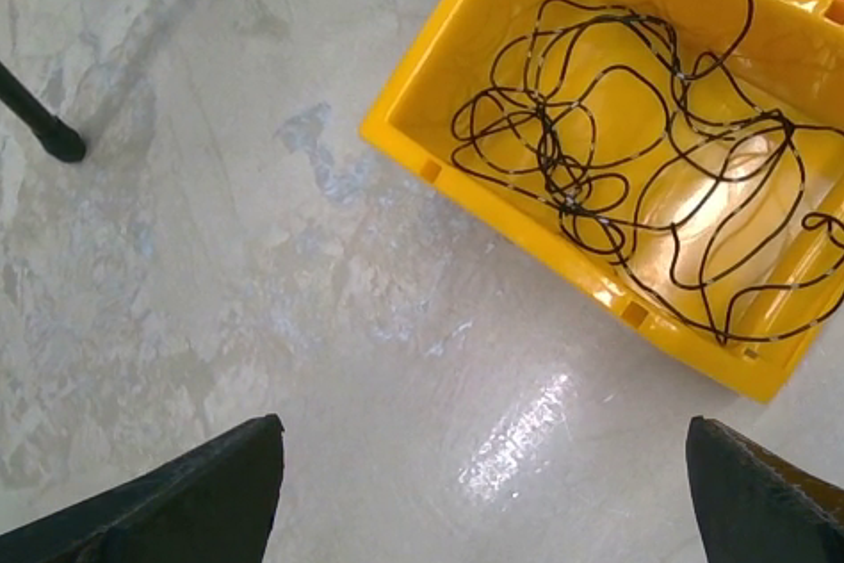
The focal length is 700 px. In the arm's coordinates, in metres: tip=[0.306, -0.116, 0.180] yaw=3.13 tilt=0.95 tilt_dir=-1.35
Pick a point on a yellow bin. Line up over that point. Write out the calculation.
Yellow bin: at (816, 57)
Spot straight below the gripper: (612, 400)
Error right in the image ~ 0.081 m
Error up in the image ~ 0.119 m
Image right, in the arm's axes = (cos(yaw), sin(yaw)) = (cos(3.13), sin(3.13)) = (-1.000, 0.012)
Image up, in the arm's axes = (-sin(yaw), cos(yaw)) = (-0.012, -1.000)
Move = error right * image right + error up * image up = 0.081 * (-1.000, 0.012) + 0.119 * (-0.012, -1.000) = (-0.082, -0.118) m
New position = tip + move = (0.306, -0.116) + (-0.082, -0.118) = (0.224, -0.234) m
Distance to move = sqrt((-0.082)**2 + (-0.118)**2) = 0.144 m
Lined up to begin with (within 0.02 m)? 0.144 >= 0.02, so no
